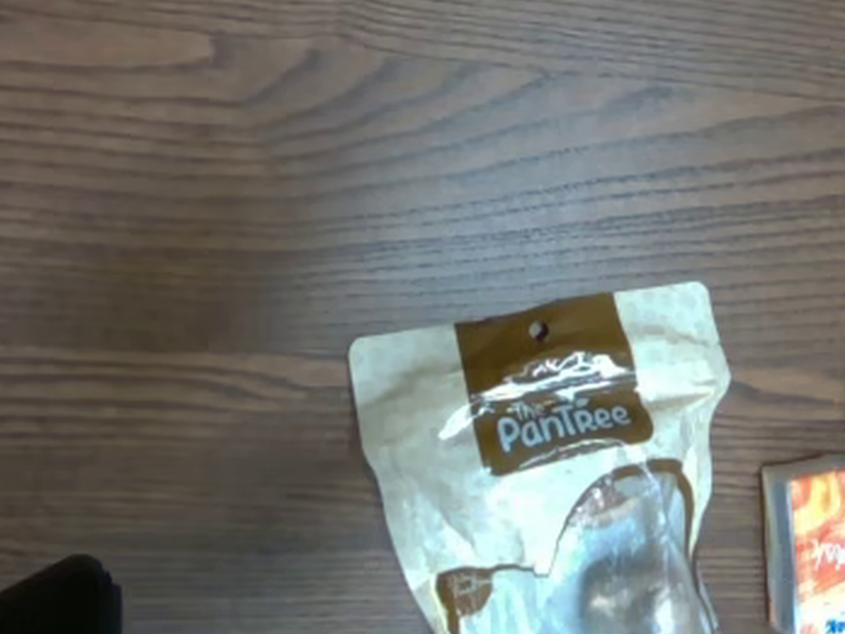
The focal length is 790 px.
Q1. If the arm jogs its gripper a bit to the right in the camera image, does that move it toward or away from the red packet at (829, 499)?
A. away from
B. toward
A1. B

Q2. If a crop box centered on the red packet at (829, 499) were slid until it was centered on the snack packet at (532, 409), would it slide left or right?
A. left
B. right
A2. A

